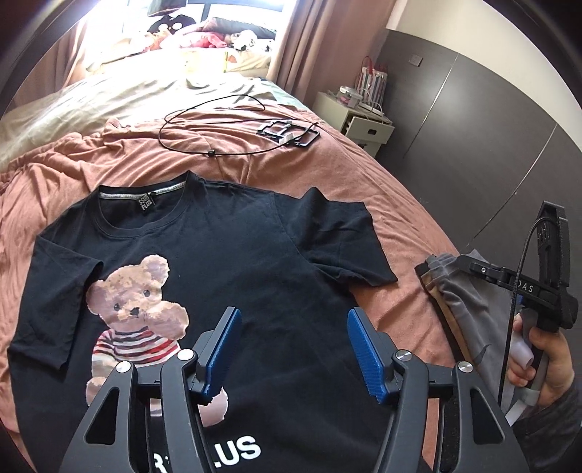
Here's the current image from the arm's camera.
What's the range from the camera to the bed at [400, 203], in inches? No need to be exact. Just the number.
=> 22
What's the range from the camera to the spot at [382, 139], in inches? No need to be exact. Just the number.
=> 53
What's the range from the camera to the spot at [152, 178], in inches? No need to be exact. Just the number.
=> 14
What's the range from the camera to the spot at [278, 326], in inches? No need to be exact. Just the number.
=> 11
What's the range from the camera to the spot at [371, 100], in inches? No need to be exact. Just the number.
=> 48
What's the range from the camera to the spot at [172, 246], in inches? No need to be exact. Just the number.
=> 13
